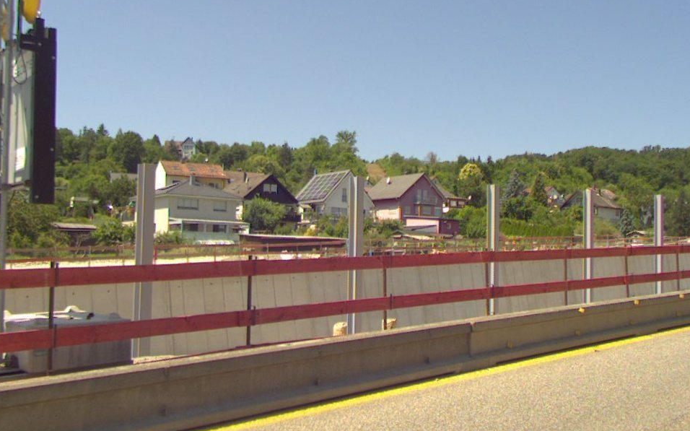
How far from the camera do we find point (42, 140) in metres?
6.15

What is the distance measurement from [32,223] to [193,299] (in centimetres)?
2908

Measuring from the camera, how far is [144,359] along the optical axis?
112 ft

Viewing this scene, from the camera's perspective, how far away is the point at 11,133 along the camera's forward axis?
6.89 m

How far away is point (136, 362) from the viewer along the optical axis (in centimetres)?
3389

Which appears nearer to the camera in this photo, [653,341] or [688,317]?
[653,341]

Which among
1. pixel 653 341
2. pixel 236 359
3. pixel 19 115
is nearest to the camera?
pixel 19 115

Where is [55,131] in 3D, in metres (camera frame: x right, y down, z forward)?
(-2.61, -0.72, 6.26)

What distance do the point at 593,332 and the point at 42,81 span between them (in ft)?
23.4

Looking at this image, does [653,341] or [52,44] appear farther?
[653,341]

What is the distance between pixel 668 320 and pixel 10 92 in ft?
30.5

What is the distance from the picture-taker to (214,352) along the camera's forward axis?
3723cm

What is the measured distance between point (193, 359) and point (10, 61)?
30797 mm

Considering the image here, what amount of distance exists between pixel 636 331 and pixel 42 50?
27.2 ft

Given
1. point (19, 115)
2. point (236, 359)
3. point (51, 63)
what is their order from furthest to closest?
point (236, 359) > point (19, 115) > point (51, 63)

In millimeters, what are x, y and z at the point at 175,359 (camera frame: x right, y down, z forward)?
(-8553, 6959, 35377)

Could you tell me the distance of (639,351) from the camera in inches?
344

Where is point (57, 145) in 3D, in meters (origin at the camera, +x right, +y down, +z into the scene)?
(-2.54, -0.59, 6.13)

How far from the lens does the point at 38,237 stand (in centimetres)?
5388

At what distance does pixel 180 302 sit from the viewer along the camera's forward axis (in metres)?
36.4

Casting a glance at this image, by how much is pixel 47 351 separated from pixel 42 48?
28.0 m

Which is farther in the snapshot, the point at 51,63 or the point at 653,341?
the point at 653,341

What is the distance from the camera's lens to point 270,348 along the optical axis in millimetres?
39852
